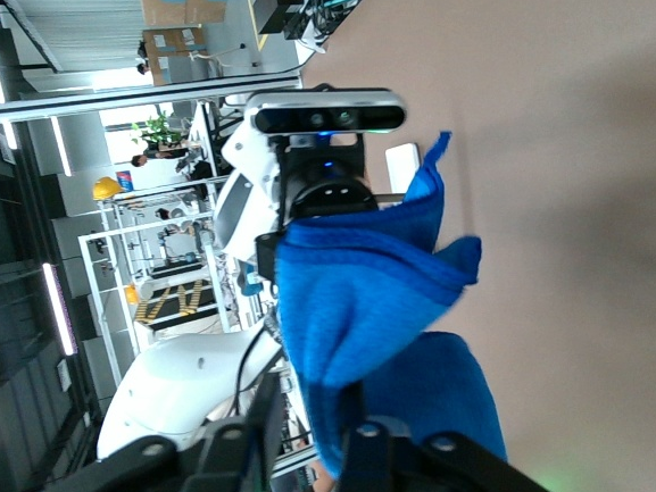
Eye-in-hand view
Point to the towel, then give the depth in inches. Answer: column 370, row 303, 6 in
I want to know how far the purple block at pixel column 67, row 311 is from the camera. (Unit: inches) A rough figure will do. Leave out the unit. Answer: no purple block visible
